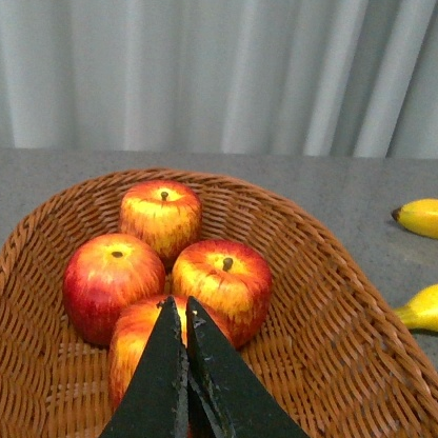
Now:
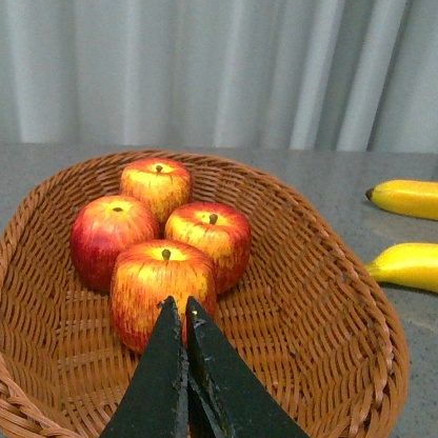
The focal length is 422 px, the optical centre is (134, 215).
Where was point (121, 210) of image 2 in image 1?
[121, 254]
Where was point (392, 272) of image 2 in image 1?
[430, 318]
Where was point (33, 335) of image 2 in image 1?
[17, 416]
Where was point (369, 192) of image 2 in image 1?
[395, 212]
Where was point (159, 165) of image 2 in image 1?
[164, 191]
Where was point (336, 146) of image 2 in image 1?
[353, 152]
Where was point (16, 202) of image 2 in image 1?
[6, 223]
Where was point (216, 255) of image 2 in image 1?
[232, 311]
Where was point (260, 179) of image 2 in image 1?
[279, 207]
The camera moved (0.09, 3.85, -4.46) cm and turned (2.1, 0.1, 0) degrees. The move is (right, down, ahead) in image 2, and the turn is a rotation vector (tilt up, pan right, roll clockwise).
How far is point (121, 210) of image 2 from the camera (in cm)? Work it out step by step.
Match in image 1: (121, 254)
Lens distortion: small
With the camera's turn undone = (121, 254) rotated by (-2.1, -0.1, 0) degrees = (120, 270)
Parallax in y = 270 − 210 = 60 px
Pixels from centre = 270 − 215 = 55 px
Depth = (focal length × move down − pixels from centre × move ahead) ÷ parallax = (422 × 3.85 − 55 × (-4.46)) ÷ 60 = (1624.7 − (-245.3)) ÷ 60 = 1870 ÷ 60 = 31.2 cm
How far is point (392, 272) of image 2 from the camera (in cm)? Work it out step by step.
Match in image 1: (430, 318)
Lens distortion: too large to triangulate
Estimated depth ≈ 34.3 cm
